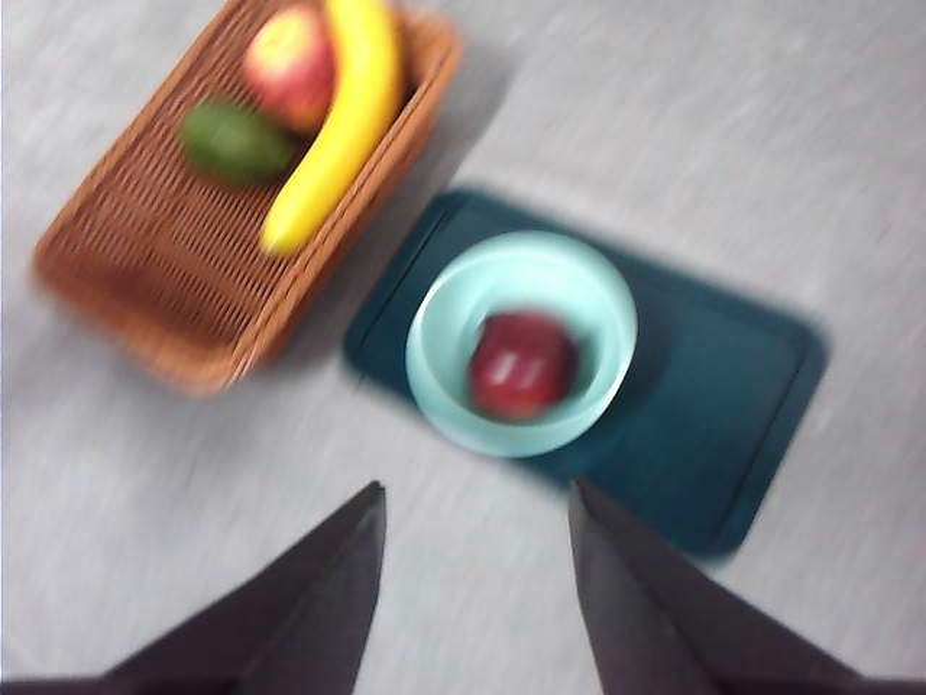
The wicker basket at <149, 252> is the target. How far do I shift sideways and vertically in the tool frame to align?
It's 23.4 centimetres to the left and 3.6 centimetres down.
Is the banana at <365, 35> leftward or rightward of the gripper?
Going by the photo, left.
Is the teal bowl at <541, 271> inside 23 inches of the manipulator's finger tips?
yes
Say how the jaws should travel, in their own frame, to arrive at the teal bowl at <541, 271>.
Measured from the fingertips in gripper coordinates, the teal bowl at <541, 271> lies 3.9 centimetres to the right, 2.5 centimetres down and 26.5 centimetres forward.
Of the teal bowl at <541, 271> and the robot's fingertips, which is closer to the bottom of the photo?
The robot's fingertips are nearer the bottom of the photo than the teal bowl at <541, 271>.
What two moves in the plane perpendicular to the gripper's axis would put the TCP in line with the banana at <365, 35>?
Aligning the claw with the banana at <365, 35> in the end effector's frame takes 7.1 centimetres to the left and 10.6 centimetres up.
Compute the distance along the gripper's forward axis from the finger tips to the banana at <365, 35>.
The banana at <365, 35> is 36.6 centimetres ahead.
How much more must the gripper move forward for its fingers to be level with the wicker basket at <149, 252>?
Estimated 36.1 centimetres.
